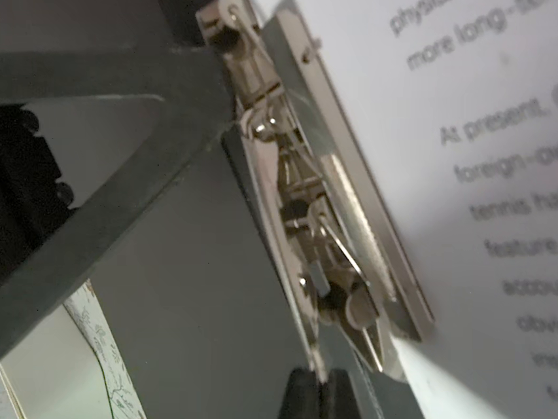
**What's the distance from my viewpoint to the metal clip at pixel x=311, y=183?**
10.0 centimeters

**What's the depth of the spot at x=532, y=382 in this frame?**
8.1 centimeters

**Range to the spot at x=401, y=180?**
8.3 centimeters

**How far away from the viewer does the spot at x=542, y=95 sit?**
5.7 centimeters

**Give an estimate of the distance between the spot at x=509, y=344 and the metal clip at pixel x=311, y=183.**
4.9 centimeters

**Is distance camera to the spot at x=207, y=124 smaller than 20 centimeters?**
Yep

